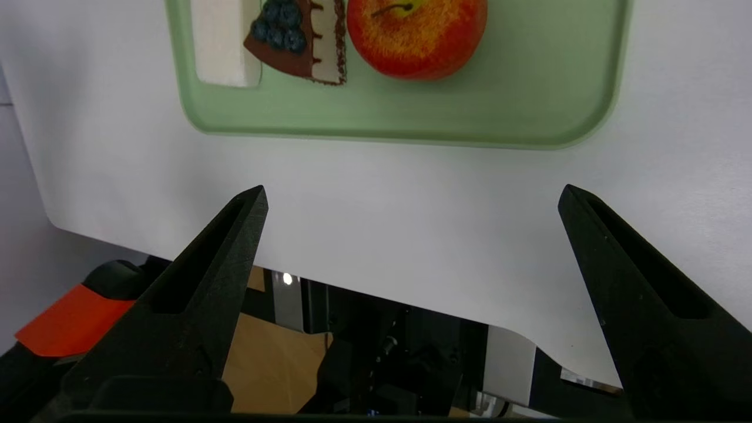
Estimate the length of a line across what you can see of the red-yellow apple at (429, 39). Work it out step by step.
True span ≈ 7.3 cm
Edge pixels: (352, 39), (480, 39)
Apparent span = 480 - 352 = 128 px
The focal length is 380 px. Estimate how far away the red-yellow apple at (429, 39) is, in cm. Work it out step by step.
Depth = focal length × true span / apparent span = 380 × 7.3 / 128 = 21.7 cm
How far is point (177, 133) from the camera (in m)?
0.423
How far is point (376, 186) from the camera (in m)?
0.318
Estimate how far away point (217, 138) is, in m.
0.395
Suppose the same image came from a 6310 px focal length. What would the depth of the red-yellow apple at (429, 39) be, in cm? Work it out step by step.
Depth = focal length × true span / apparent span = 6310 × 7.3 / 128 = 359.9 cm
